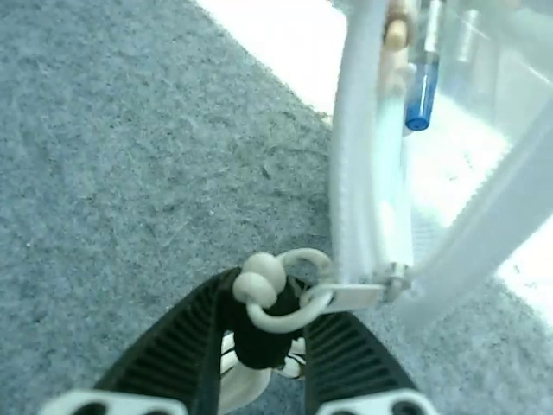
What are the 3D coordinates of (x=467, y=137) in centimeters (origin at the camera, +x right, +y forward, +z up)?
(10.5, 23.0, 4.1)

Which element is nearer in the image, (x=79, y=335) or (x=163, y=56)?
(x=79, y=335)

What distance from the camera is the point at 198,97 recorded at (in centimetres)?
22.0

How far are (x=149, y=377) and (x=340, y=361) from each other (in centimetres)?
4.1

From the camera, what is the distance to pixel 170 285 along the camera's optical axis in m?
0.179

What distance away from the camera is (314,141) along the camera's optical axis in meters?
0.218

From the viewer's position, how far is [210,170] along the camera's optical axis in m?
0.204

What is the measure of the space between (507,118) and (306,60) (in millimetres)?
128

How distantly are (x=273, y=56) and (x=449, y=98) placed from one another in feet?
0.364

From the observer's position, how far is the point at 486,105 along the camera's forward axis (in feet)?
0.790

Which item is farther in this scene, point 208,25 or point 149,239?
point 208,25

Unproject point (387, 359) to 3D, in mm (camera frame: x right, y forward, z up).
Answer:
(22, 88, -34)

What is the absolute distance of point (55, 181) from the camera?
19.2 cm

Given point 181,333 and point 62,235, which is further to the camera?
point 62,235

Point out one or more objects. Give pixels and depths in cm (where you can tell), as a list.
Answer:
- slider (354, 296): 11.2 cm
- blue-capped pen (421, 86)

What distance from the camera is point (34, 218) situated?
7.23 inches

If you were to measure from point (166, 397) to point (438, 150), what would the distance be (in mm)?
196

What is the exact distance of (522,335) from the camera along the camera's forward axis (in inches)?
7.42
